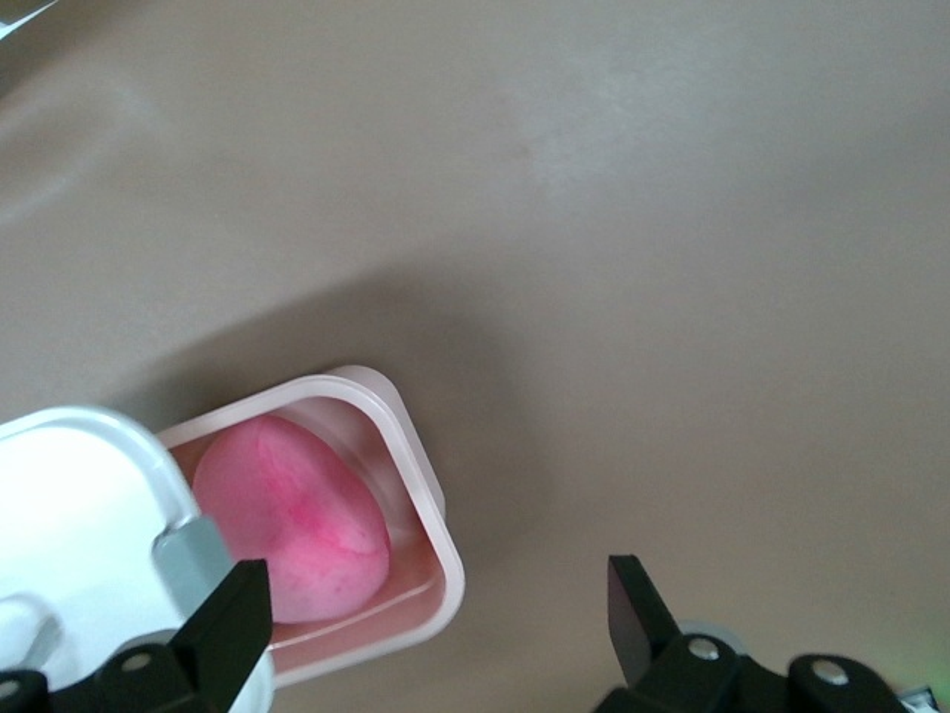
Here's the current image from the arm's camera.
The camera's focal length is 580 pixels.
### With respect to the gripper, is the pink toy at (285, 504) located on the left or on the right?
left

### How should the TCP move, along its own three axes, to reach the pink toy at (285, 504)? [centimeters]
left: 14 cm; down: 9 cm; forward: 29 cm

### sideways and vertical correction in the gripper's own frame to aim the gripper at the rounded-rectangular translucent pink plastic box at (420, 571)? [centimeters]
left: 4 cm; down: 17 cm

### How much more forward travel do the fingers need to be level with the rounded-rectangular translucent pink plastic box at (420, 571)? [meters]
~0.34 m

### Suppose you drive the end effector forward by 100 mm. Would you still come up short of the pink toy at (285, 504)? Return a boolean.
true

